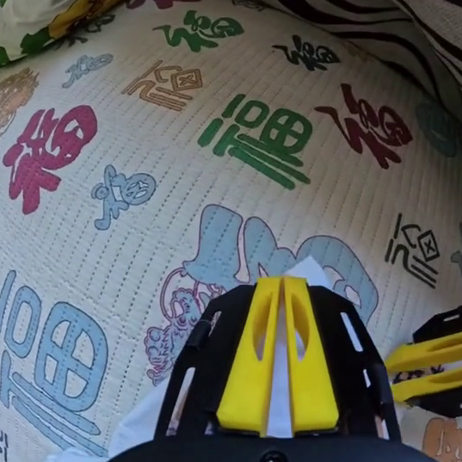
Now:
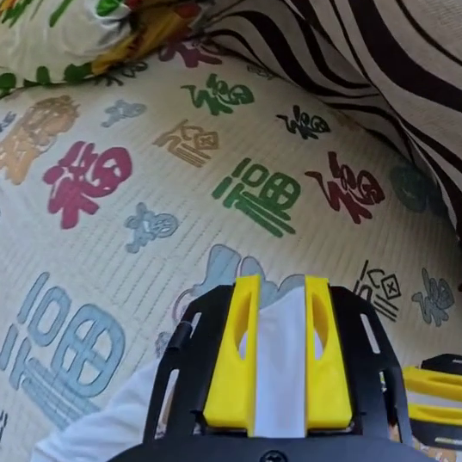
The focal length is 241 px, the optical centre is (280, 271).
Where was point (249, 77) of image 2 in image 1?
[236, 10]
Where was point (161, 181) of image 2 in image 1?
[132, 135]
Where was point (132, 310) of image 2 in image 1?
[109, 303]
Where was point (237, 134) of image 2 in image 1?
[225, 69]
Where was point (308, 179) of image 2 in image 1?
[320, 115]
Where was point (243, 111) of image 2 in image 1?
[231, 43]
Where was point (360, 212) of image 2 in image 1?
[386, 155]
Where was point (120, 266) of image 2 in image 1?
[89, 249]
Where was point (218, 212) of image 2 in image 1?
[208, 162]
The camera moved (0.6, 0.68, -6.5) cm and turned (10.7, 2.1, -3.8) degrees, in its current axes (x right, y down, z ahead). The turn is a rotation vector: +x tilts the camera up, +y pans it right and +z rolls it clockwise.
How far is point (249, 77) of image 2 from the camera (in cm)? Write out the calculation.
Match in image 1: (236, 10)
Lens distortion: too large to triangulate
Estimated depth ~ 37.8 cm
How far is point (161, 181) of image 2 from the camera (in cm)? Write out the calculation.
Match in image 1: (132, 135)
Lens distortion: too large to triangulate
Estimated depth ~ 27.1 cm
